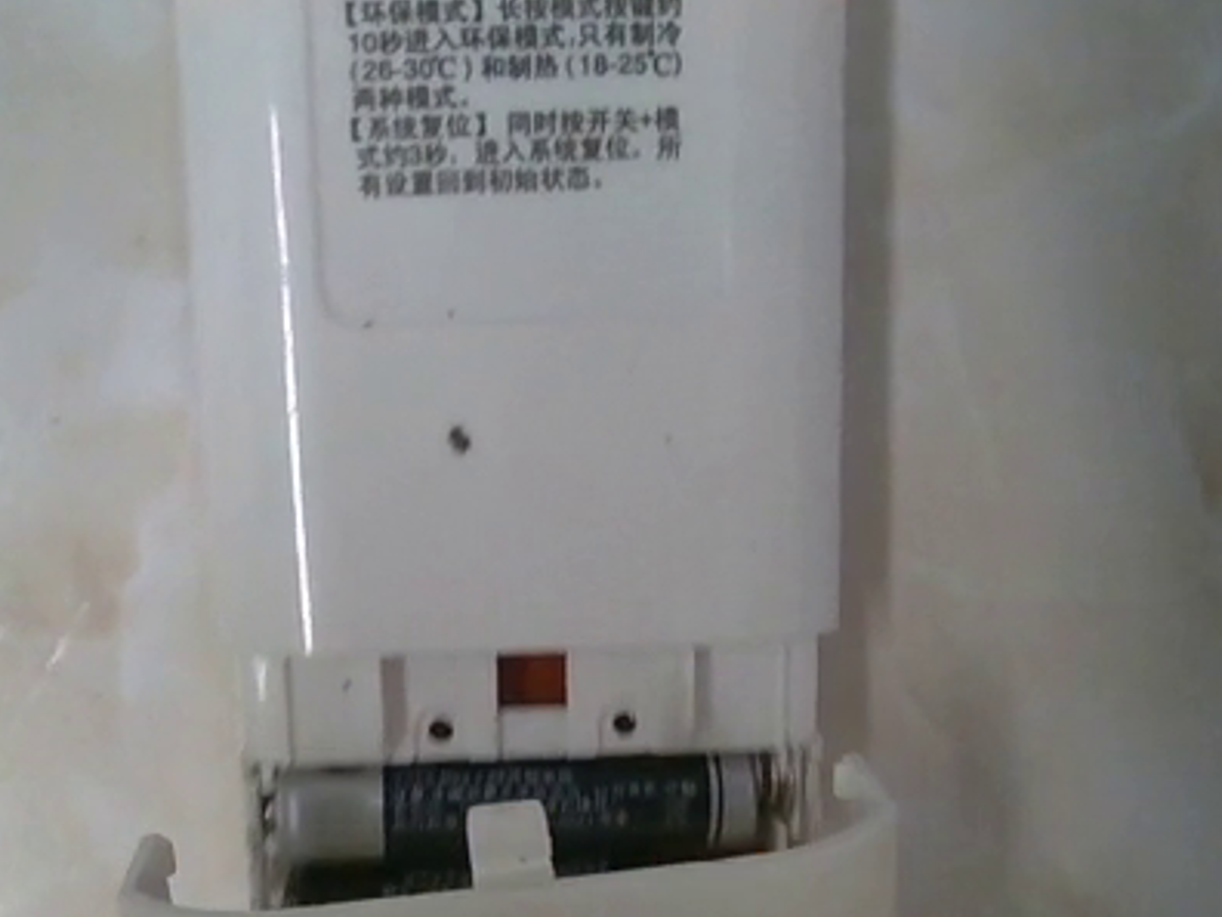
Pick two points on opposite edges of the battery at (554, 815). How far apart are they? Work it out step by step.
Physical size ≈ 4.3 cm
Endpoints: (272, 825), (766, 809)
Apparent size = √((766 − 272)² + (825 − 809)²) = 494 px
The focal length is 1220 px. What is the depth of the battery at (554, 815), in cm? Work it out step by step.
Depth = focal length × physical size / apparent size = 1220 × 4.3 / 494 = 10.6 cm
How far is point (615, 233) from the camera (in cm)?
9.4
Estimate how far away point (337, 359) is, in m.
0.095
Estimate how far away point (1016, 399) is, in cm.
11.5
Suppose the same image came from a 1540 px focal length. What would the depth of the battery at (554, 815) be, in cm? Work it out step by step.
Depth = focal length × physical size / apparent size = 1540 × 4.3 / 494 = 13.4 cm
